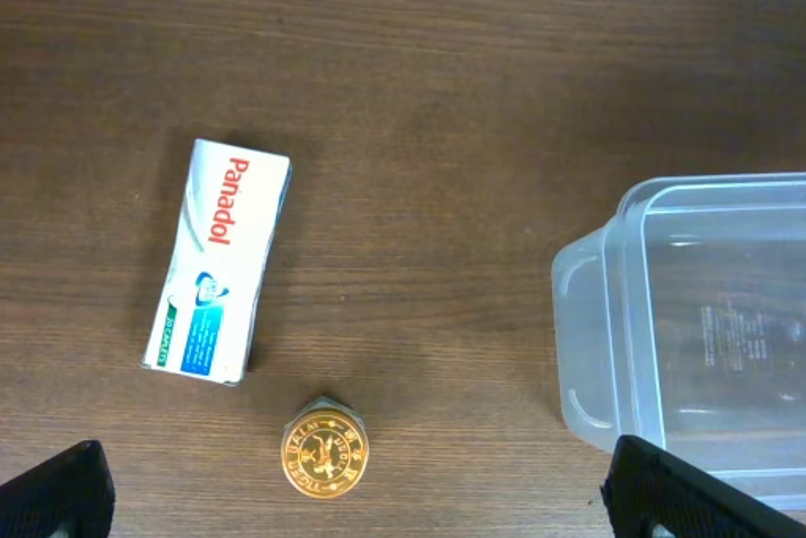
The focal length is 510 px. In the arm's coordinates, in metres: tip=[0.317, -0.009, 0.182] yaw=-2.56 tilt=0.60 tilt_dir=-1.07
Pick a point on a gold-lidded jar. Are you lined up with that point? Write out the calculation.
Gold-lidded jar: pixel (325, 452)
Spot straight below the gripper: (343, 395)
Offset right in the picture ≈ -0.009 m
Offset up in the picture ≈ -0.021 m
Picture right, in the arm's axes = (cos(yaw), sin(yaw)) = (cos(-2.56), sin(-2.56)) = (-0.836, -0.549)
Picture up, in the arm's axes = (-sin(yaw), cos(yaw)) = (0.549, -0.836)
Move = offset right × picture right + offset up × picture up = -0.009 × (-0.836, -0.549) + (-0.021) × (0.549, -0.836) = (-0.004, 0.022) m
Target = tip + move = (0.317, -0.009) + (-0.004, 0.022) = (0.313, 0.013) m
Length of the move = √((-0.004)² + 0.022²) = 0.022 m
Lined up (within 0.02 m)? 0.022 ≥ 0.02, so no
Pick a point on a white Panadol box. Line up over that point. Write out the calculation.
White Panadol box: pixel (221, 261)
Spot straight below the gripper: (343, 395)
Offset right in the picture ≈ -0.063 m
Offset up in the picture ≈ 0.068 m
Picture right, in the arm's axes = (cos(yaw), sin(yaw)) = (cos(-2.56), sin(-2.56)) = (-0.836, -0.549)
Picture up, in the arm's axes = (-sin(yaw), cos(yaw)) = (0.549, -0.836)
Move = offset right × picture right + offset up × picture up = -0.063 × (-0.836, -0.549) + 0.068 × (0.549, -0.836) = (0.090, -0.022) m
Target = tip + move = (0.317, -0.009) + (0.090, -0.022) = (0.407, -0.031) m
Length of the move = √(0.090² + (-0.022)²) = 0.093 m
Already lined up (within 0.02 m)? 0.093 ≥ 0.02, so no
